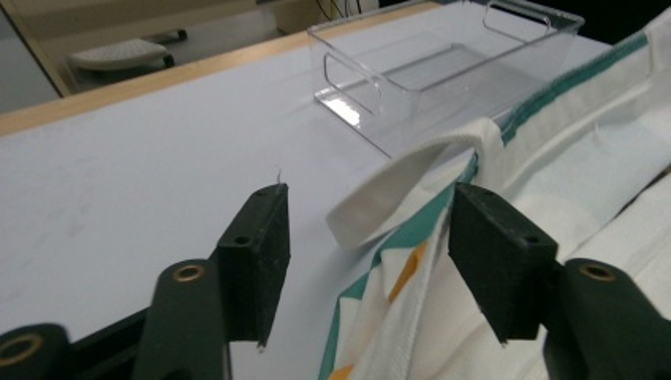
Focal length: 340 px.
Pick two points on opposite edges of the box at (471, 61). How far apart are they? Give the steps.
Actual span ≈ 28.5 cm
Endpoints: (317, 100), (573, 36)
Apparent span = √((573 − 317)² + (100 − 36)²) = 264 px
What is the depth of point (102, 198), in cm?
29.0
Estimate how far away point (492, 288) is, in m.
0.081
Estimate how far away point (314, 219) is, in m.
0.271
